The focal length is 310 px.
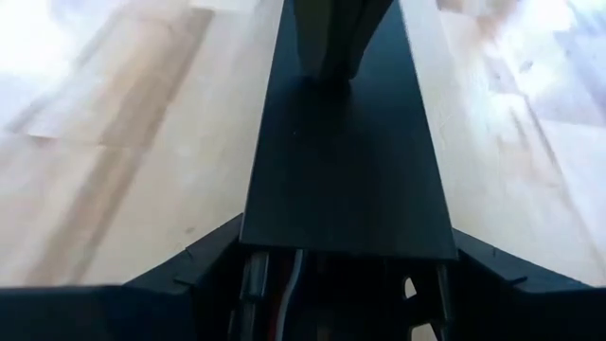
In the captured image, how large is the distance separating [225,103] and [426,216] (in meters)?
0.130

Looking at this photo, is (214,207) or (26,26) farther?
(26,26)

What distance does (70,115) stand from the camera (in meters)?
0.156

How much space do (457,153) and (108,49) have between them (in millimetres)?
215

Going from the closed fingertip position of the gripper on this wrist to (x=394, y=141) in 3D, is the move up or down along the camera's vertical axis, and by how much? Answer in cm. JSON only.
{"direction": "up", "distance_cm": 2.8}

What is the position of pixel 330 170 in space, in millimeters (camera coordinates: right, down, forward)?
(7, -1, 82)

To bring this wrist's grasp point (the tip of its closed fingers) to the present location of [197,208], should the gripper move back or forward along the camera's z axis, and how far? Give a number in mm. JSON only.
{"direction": "forward", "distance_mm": 24}

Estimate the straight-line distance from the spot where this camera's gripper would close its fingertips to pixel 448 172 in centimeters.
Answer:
8.1

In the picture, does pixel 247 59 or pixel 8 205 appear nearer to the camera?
pixel 8 205

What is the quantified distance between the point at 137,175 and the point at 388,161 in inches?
4.50

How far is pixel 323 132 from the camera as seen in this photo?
0.089 metres

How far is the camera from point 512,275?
6.2 cm

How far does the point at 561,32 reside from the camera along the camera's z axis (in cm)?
24.8

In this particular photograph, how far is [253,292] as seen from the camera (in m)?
0.068

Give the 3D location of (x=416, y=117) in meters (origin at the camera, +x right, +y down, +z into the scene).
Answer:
(0.034, -0.017, 0.095)

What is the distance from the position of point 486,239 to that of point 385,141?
0.084 metres

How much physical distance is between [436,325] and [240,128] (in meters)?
0.124

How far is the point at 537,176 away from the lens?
0.160 meters

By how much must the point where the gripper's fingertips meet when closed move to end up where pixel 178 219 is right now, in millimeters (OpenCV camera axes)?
(-64, 1, 21)

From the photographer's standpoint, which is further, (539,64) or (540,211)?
(539,64)

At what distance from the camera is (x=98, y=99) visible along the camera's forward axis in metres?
0.164

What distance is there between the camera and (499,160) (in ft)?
0.539

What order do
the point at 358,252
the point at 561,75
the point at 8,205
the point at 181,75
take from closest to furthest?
1. the point at 358,252
2. the point at 8,205
3. the point at 181,75
4. the point at 561,75

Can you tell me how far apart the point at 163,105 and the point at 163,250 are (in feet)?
0.270

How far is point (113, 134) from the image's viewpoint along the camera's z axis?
15.2 centimetres

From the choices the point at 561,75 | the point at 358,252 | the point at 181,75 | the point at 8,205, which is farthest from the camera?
the point at 561,75

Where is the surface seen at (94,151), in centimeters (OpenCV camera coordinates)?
(-10.1, -1.1, 14.6)
